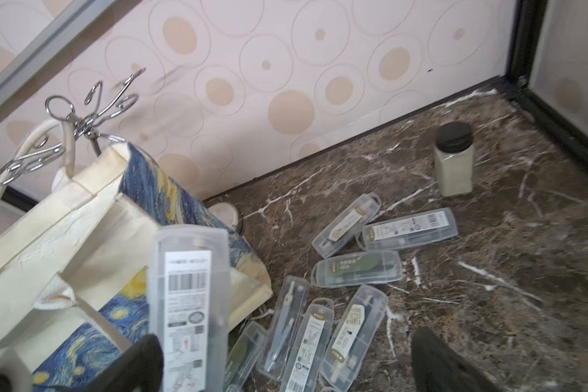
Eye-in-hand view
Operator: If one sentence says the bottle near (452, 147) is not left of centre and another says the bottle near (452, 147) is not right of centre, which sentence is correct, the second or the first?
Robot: The first
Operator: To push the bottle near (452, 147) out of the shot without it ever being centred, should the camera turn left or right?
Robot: Left
